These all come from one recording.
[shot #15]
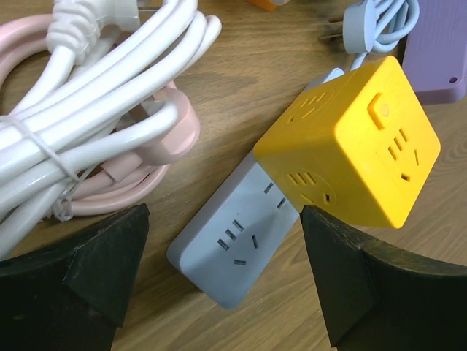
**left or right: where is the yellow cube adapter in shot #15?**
Right

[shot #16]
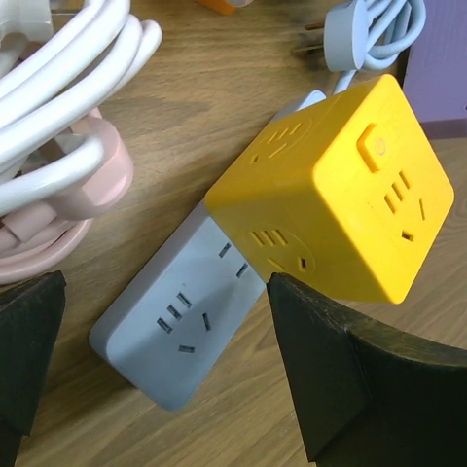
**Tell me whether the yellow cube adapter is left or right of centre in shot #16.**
Right

